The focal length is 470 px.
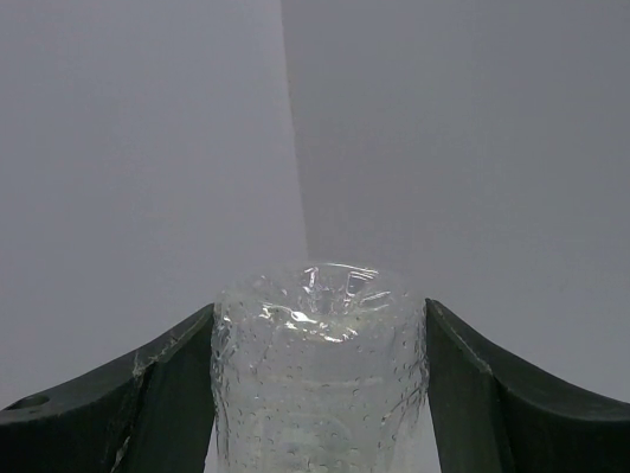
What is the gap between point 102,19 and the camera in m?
0.433

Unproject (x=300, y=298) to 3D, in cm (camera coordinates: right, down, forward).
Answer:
(-0.5, 2.1, 16.1)

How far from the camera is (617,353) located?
387 millimetres

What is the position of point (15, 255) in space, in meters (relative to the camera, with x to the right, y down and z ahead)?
(-0.256, 0.017, 0.412)

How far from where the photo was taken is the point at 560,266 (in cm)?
40.5

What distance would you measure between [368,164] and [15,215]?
1.143 feet

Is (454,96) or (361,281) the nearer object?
(361,281)

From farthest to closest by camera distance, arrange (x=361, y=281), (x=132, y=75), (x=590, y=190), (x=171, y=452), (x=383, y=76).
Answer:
(x=383, y=76), (x=132, y=75), (x=590, y=190), (x=361, y=281), (x=171, y=452)

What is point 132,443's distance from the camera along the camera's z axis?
0.081 meters

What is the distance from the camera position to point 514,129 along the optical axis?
405 millimetres

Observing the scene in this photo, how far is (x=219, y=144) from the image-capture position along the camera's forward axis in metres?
0.528

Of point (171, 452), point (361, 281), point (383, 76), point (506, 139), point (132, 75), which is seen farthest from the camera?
point (383, 76)

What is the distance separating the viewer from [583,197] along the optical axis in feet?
1.233

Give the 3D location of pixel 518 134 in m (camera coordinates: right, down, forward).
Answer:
(0.178, -0.089, 0.403)

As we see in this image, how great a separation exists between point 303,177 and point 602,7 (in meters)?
0.379

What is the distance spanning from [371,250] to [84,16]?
0.373 meters

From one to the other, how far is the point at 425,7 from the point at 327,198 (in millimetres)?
250

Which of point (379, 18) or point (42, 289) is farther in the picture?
point (379, 18)

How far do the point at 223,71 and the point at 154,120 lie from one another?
9.6 centimetres

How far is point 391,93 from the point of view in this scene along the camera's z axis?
49.3 centimetres

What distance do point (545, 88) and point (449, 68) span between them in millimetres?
93

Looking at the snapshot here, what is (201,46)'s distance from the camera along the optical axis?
49.5 cm

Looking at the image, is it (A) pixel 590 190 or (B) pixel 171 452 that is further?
(A) pixel 590 190
